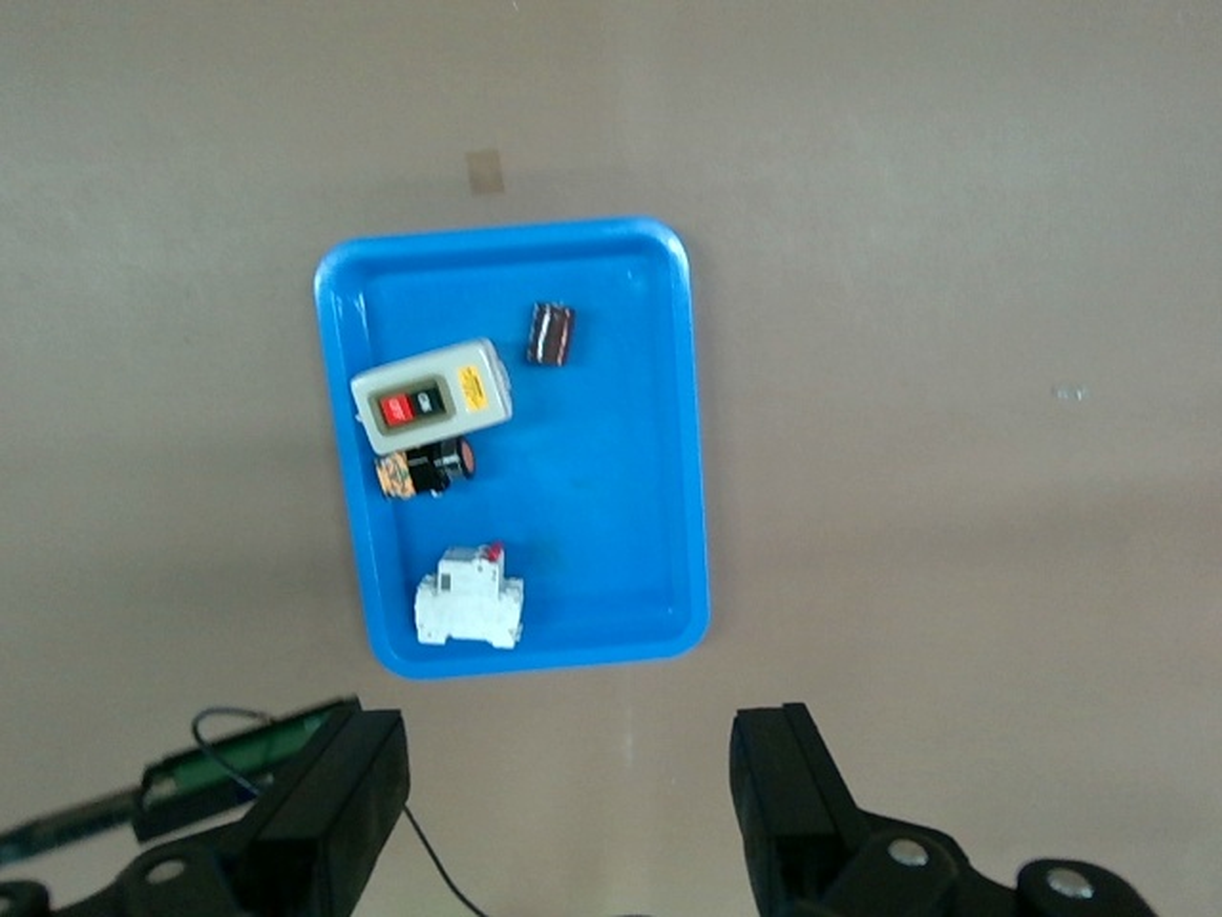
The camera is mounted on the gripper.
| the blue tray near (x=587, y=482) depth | 58 centimeters |
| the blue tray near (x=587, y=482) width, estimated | 26 centimeters |
